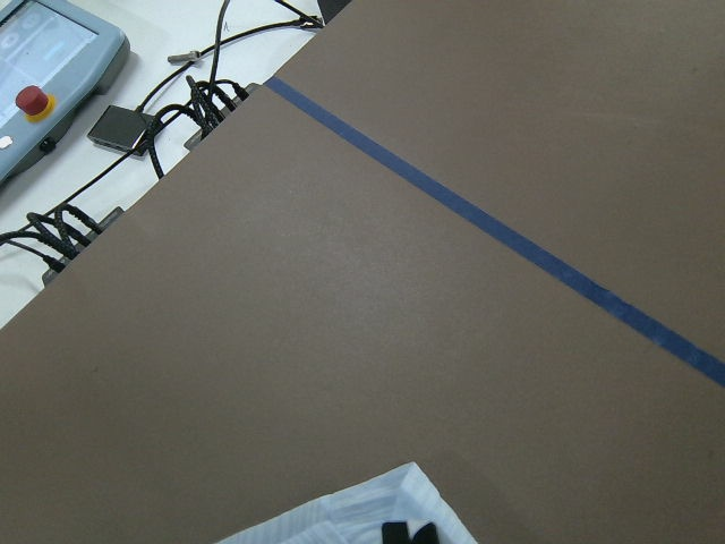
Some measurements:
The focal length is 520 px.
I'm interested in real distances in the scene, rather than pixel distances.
distance from the spot at (489, 389) to the spot at (452, 364) is roughly 22 millimetres
From where the picture was taken, the spot at (666, 160) is about 289 millimetres away.
The photo places the spot at (489, 389) at a depth of 257 millimetres.
Of the spot at (555, 424) and the spot at (253, 260), the one sitting further away is the spot at (253, 260).
Weighing the spot at (616, 315) against the spot at (664, 110) for camera distance, the nearer is the spot at (616, 315).
The spot at (452, 364) is at a depth of 266 millimetres.
